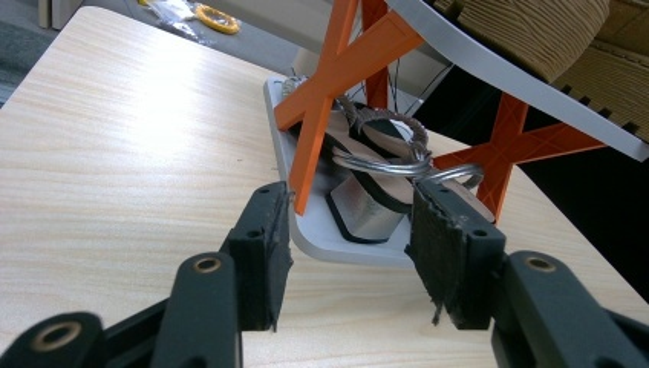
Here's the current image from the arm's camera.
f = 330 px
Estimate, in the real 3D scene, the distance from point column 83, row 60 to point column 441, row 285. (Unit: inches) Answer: About 13.0 inches.
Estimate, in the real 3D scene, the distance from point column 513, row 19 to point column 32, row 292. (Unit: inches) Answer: About 10.0 inches.
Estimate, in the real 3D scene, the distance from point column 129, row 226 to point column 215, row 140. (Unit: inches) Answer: About 4.6 inches.
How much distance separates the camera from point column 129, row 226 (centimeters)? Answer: 19.4 centimeters or so.
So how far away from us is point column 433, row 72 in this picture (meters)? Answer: It's roughly 1.769 meters from the lens.
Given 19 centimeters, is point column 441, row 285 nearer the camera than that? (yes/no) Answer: Yes
